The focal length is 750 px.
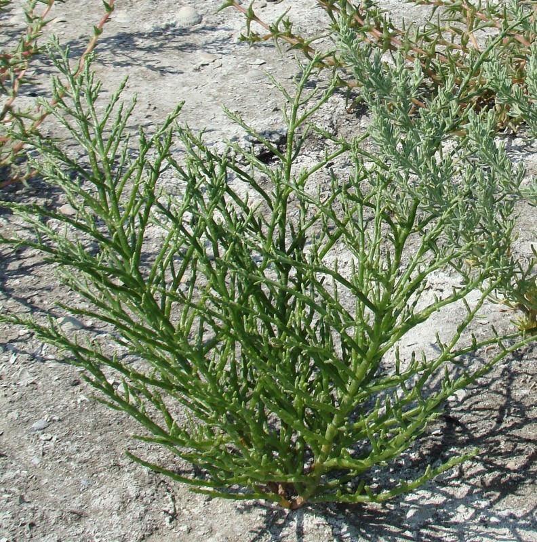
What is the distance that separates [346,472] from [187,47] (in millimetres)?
2396

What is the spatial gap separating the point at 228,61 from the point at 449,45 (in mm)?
1097

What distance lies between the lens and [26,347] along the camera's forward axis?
6.52ft

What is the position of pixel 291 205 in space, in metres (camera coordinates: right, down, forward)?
(0.07, -0.21, 2.44)

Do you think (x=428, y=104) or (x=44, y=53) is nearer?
(x=428, y=104)

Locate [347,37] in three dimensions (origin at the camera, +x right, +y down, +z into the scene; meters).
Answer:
(0.13, -0.38, 1.22)

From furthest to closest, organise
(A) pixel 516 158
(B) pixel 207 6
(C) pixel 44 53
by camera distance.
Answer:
(B) pixel 207 6 > (C) pixel 44 53 > (A) pixel 516 158

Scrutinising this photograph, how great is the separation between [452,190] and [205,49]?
226 cm

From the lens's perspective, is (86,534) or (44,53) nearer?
(86,534)

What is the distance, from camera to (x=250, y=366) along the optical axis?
1.55m

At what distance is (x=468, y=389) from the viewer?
5.84 feet

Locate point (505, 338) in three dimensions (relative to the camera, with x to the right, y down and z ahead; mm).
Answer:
(434, 124, 1370)

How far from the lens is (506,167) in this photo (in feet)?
4.44

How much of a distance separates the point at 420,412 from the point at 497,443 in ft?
1.28

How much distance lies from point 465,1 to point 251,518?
6.12 ft

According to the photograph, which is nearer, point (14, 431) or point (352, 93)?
point (14, 431)

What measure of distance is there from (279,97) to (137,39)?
93cm

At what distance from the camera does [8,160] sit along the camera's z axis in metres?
2.36

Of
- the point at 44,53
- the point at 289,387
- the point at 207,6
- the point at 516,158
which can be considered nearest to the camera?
the point at 289,387

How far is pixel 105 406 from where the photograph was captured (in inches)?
71.4

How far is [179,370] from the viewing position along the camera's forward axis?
54.9 inches

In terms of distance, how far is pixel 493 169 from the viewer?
1365 millimetres

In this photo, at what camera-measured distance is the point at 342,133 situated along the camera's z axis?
9.02 feet
